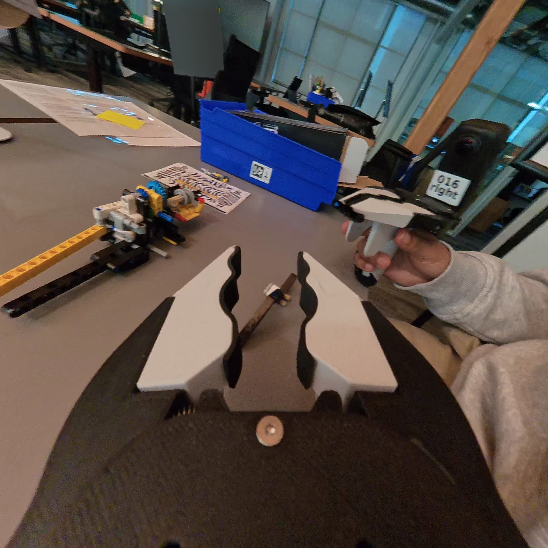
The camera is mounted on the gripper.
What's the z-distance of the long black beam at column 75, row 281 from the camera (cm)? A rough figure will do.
approximately 17 cm

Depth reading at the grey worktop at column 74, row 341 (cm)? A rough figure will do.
approximately 16 cm

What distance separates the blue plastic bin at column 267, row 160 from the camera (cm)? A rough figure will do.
approximately 43 cm

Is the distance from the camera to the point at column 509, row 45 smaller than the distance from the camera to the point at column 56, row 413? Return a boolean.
false

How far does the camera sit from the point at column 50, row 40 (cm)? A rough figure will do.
approximately 364 cm

